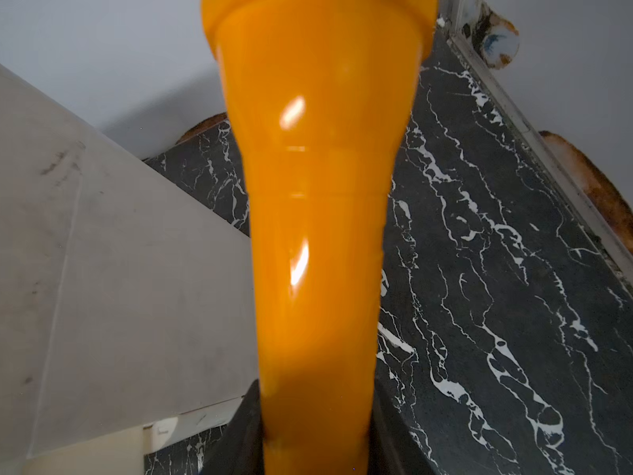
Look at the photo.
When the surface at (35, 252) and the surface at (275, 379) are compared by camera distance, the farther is the surface at (35, 252).
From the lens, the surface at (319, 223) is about 6 cm away.
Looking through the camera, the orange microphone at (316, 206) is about 6 cm away.
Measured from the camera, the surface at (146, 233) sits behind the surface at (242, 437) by 12 cm.
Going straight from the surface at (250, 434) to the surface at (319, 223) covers 6 cm.
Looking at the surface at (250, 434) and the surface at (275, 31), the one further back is the surface at (250, 434).
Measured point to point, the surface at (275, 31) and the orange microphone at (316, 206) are 3 cm apart.
